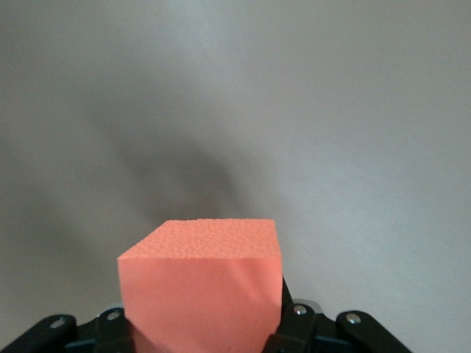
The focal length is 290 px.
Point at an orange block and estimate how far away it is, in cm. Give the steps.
Pixel: (202, 281)
Opposite edges: (121, 286), (281, 286)
Size in pixels = 281 - 121 = 160 px
Real size ~ 5.8 cm
Distance from the camera = focal length * real size / size in pixels = 290 * 5.8 / 160 = 10.5 cm
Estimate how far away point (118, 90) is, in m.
0.273
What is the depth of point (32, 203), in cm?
28.7
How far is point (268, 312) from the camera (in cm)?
10.1
